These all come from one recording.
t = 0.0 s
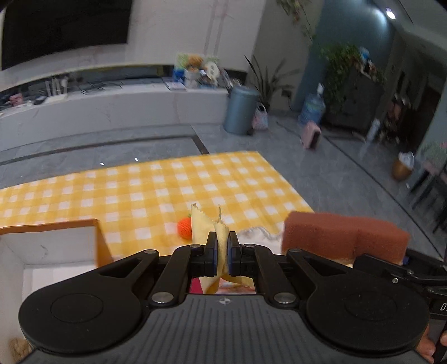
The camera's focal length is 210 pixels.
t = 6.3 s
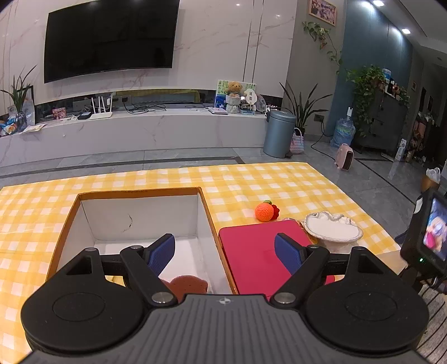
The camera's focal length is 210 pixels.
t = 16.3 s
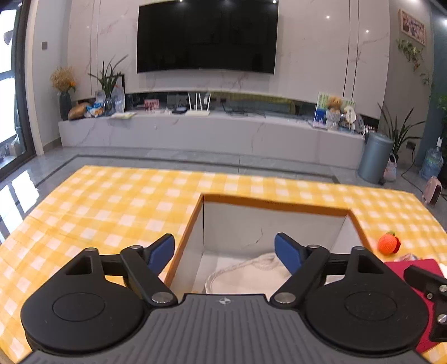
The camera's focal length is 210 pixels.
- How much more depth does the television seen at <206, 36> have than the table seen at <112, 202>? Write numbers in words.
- ninety-two centimetres
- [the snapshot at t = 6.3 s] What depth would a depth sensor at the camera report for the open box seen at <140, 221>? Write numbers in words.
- thirty-four centimetres
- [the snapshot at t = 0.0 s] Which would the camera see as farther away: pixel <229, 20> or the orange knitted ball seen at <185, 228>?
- pixel <229, 20>
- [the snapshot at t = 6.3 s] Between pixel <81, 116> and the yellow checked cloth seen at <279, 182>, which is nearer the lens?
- the yellow checked cloth seen at <279, 182>
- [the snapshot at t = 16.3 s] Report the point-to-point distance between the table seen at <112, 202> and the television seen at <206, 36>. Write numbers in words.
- one hundred fifty-four centimetres
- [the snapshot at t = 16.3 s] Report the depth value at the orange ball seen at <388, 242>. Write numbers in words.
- thirty centimetres
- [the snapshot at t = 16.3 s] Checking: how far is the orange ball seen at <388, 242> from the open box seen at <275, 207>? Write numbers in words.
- twenty-seven centimetres
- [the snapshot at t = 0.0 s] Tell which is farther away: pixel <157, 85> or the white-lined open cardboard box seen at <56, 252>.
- pixel <157, 85>
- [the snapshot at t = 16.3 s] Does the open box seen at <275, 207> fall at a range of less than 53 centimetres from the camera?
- yes
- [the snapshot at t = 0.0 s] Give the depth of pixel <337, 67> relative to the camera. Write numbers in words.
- one hundred ninety-seven centimetres
